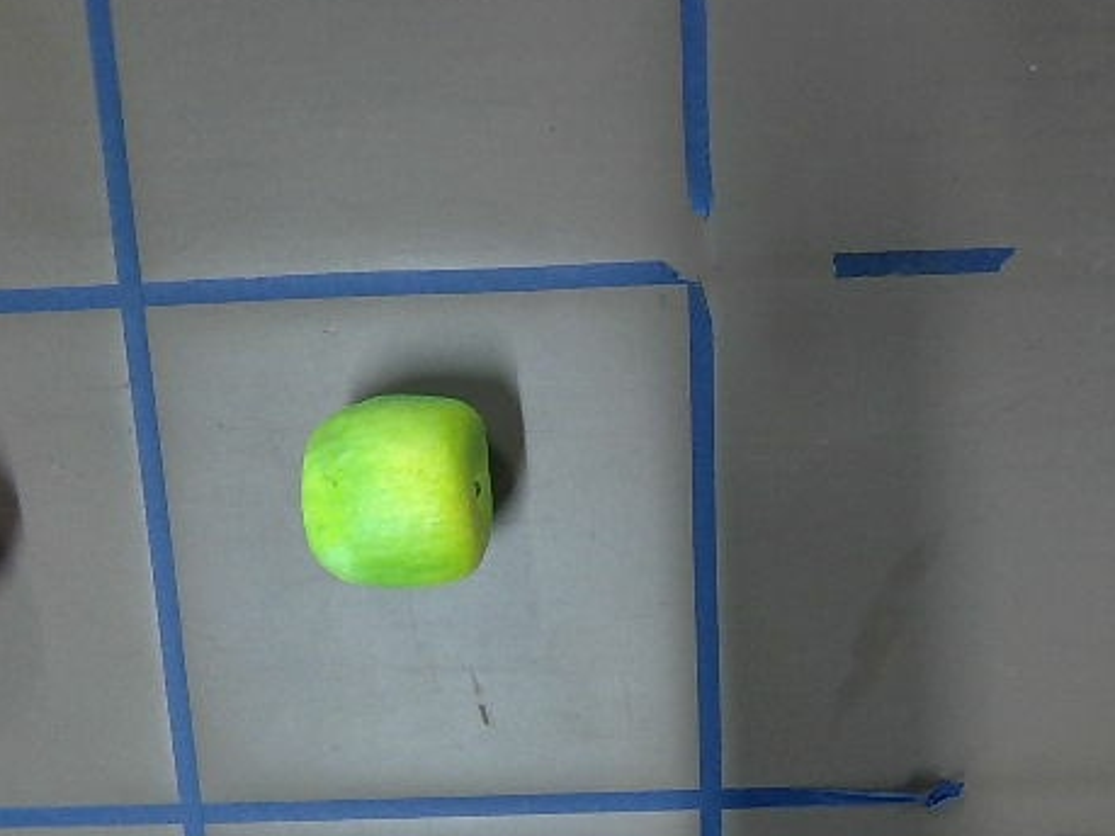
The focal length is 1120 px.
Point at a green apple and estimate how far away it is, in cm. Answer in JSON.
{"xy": [397, 467], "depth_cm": 41.6}
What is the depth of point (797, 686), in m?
0.505
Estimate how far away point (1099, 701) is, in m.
0.504
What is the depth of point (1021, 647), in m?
0.499
